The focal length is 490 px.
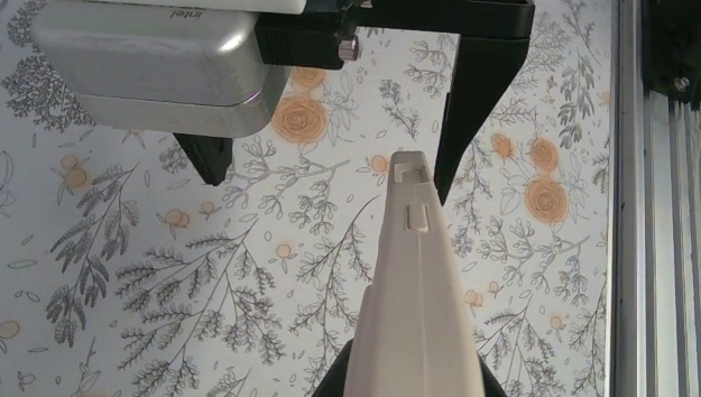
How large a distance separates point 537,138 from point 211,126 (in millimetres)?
349

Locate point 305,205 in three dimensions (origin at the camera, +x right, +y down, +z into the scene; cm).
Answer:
(-2.9, 0.5, 33.2)

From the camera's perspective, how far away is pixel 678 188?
0.411 m

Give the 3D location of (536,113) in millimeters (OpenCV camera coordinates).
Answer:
(161, -73, 404)

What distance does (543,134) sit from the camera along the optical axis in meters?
0.398

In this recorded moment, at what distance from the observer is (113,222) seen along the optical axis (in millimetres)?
303

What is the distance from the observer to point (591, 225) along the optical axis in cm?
38.1

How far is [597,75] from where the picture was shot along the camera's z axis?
1.427 ft

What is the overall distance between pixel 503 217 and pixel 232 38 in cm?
31.2

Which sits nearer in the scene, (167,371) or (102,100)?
(102,100)

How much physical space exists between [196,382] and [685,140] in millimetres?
461

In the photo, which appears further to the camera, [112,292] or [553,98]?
[553,98]

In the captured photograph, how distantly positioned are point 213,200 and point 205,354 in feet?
0.309

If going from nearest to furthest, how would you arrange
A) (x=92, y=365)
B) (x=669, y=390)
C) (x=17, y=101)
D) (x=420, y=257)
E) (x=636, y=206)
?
1. (x=420, y=257)
2. (x=92, y=365)
3. (x=17, y=101)
4. (x=669, y=390)
5. (x=636, y=206)

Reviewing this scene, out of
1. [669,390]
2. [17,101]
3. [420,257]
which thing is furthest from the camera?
[669,390]

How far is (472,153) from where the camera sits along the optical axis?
37.6 centimetres

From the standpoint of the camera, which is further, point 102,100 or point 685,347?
point 685,347

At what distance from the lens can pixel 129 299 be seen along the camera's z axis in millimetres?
292

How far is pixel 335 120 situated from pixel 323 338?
153 millimetres

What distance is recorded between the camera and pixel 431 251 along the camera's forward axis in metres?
0.084

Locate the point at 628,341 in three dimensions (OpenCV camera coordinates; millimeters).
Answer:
(214, 110, 353)

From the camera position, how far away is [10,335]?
0.900 ft
